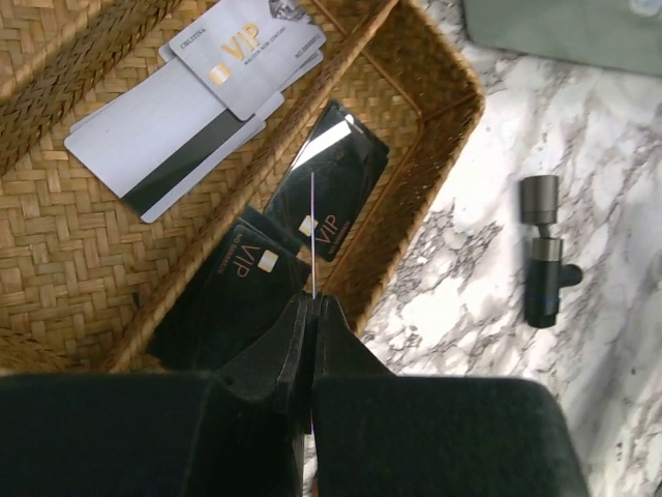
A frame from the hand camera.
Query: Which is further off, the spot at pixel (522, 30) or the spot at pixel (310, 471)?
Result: spot at pixel (522, 30)
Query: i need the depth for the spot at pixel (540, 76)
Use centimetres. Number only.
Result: 37.0
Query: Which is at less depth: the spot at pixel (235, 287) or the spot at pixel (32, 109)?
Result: spot at pixel (32, 109)
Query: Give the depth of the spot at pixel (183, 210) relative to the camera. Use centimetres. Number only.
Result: 21.6
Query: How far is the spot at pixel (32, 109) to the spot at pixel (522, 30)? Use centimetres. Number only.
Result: 36.3
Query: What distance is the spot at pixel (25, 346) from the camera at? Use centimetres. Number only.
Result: 17.2
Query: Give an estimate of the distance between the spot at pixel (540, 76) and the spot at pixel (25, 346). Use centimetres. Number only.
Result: 42.9
